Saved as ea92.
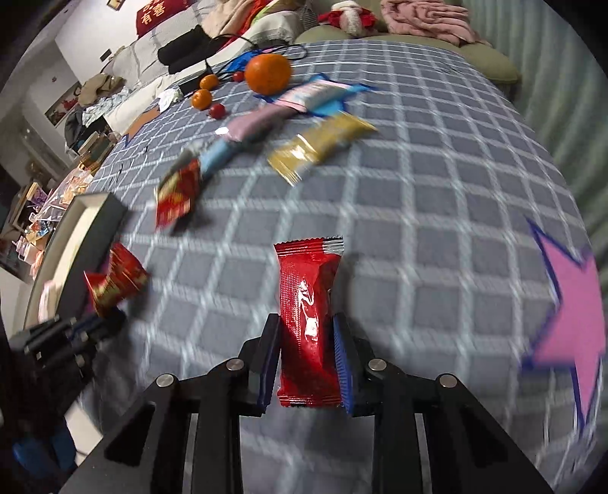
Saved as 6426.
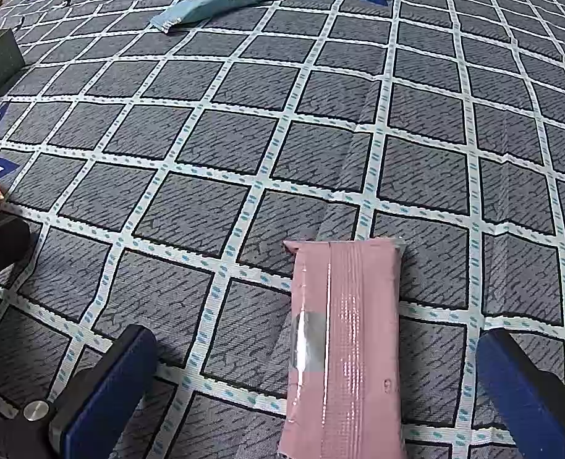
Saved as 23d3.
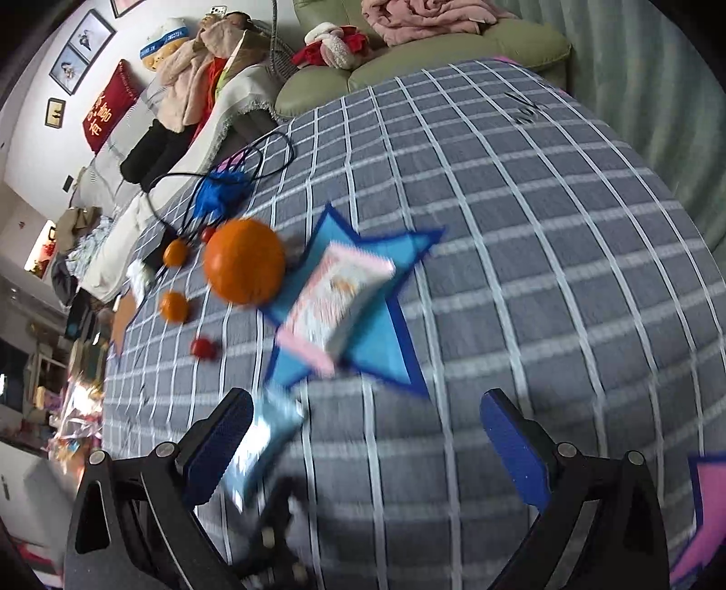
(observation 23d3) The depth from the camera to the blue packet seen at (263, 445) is 15.3cm.
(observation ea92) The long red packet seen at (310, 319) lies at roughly 10.7cm from the camera.
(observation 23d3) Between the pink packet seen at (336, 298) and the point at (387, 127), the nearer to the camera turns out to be the pink packet seen at (336, 298).
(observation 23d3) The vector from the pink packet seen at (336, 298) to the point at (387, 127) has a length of 21.2cm.
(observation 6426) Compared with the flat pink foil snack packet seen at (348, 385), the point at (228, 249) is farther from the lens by 3.4cm.
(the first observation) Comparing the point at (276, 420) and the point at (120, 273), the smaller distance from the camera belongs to the point at (276, 420).
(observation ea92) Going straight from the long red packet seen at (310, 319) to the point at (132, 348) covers 15.4cm.
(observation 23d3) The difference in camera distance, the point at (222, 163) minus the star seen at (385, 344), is 19.1cm.
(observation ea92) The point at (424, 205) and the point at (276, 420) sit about 16.6cm from each other.
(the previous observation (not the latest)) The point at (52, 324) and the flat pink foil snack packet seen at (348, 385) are 10.3cm apart.
